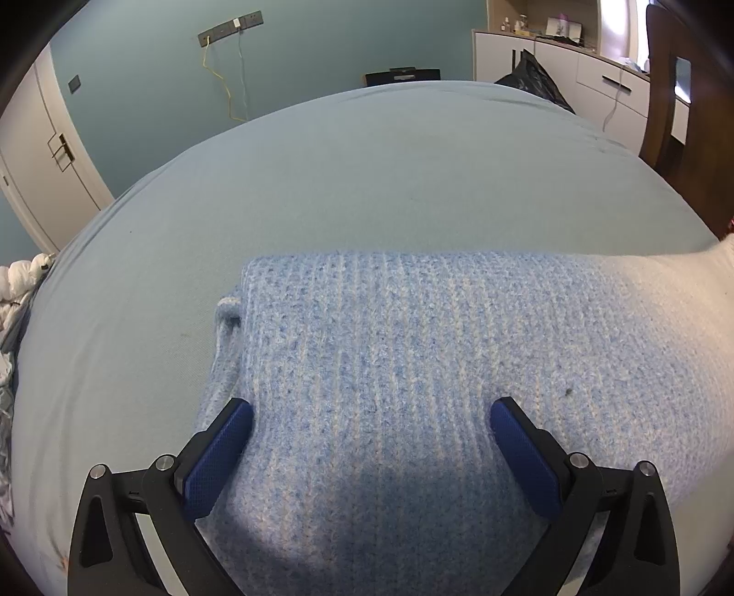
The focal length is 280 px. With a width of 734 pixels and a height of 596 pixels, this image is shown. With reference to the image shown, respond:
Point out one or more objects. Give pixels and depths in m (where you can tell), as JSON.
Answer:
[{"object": "bed sheet", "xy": [367, 183], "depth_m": 0.259}, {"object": "black bag", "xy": [536, 77]}, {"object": "dark wooden chair", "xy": [688, 114]}]

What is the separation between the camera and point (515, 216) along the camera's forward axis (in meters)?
0.212

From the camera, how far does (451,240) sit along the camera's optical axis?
204 mm

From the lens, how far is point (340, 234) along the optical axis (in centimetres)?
22.1

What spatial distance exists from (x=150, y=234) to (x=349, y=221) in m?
0.299

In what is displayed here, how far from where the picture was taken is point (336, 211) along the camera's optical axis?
24.0 centimetres

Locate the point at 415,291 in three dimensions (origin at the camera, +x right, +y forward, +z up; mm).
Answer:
(23, 148, 14)

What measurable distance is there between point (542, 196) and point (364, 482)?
11.13 inches

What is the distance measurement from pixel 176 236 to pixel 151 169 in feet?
4.838

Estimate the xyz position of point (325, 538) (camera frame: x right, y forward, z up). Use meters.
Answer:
(-0.018, 0.085, -0.087)

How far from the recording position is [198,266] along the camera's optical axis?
0.234m

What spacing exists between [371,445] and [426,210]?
190mm

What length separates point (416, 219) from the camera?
22.0cm

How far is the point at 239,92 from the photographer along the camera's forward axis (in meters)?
0.979

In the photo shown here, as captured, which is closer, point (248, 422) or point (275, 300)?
point (248, 422)

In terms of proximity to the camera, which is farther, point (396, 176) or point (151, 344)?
point (396, 176)

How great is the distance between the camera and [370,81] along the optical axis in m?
1.148

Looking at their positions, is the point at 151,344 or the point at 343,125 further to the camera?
the point at 343,125
